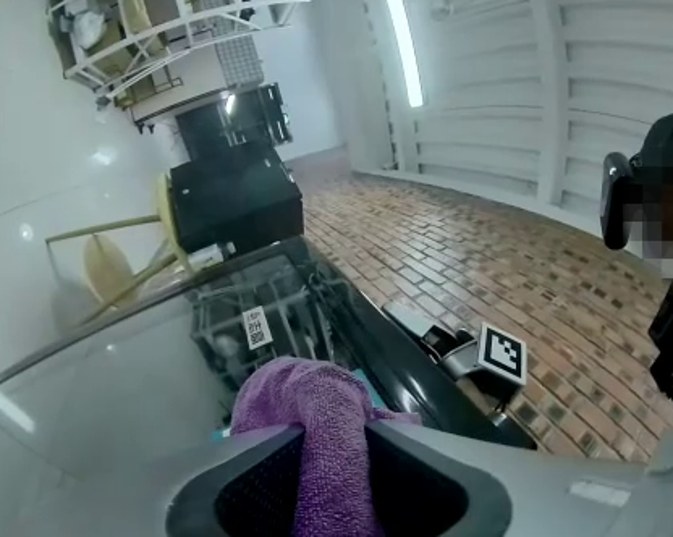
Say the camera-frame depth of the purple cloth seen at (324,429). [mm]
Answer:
About 84mm.
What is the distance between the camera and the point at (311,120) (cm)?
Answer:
About 380.9cm.
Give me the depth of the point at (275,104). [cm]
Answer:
About 359.8cm.
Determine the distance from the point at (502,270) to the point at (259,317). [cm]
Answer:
About 95.8cm.
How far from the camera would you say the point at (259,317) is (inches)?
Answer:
About 9.2in.
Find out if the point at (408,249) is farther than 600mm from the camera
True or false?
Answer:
True.
